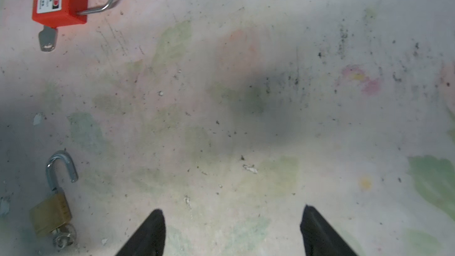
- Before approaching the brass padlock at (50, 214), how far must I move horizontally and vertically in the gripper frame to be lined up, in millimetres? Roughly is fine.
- 168 millimetres left; 93 millimetres down.
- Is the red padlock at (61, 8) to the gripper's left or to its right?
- Left.
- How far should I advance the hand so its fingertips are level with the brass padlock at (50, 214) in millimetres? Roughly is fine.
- 72 millimetres.
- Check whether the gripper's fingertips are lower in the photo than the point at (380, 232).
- No.
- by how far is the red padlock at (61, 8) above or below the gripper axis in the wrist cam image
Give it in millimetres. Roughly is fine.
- 68 millimetres up.
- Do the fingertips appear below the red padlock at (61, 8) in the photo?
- Yes.
